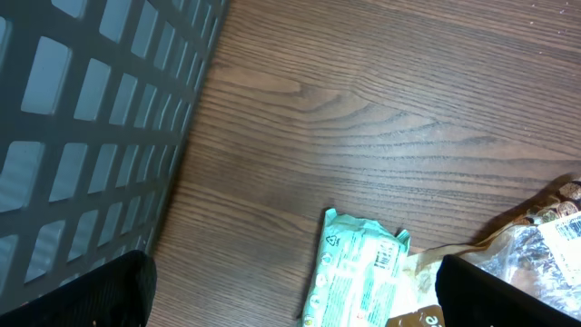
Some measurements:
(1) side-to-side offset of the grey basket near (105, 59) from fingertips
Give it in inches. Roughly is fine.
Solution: Left by 3 inches.
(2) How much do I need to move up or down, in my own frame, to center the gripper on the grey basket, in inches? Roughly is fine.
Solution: Up by 2 inches.
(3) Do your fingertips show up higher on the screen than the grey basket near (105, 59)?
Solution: No.
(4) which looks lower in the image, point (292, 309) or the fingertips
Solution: Point (292, 309).
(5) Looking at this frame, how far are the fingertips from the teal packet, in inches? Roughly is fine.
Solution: ~7 inches.
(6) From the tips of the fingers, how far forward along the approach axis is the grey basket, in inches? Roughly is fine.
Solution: ~3 inches.
